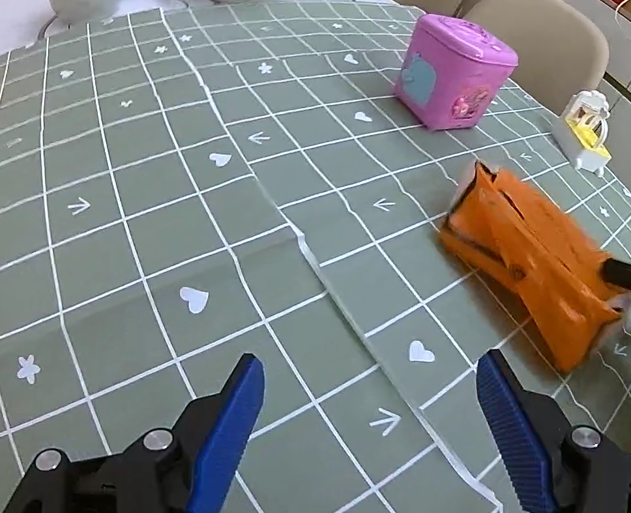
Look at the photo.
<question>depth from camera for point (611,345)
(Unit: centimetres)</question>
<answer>23.5</answer>
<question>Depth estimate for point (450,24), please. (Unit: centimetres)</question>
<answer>29.0</answer>
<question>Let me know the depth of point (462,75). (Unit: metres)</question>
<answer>0.288</answer>
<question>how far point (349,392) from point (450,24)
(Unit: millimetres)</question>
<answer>303</answer>
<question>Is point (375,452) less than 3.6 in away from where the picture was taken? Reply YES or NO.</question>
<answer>NO</answer>
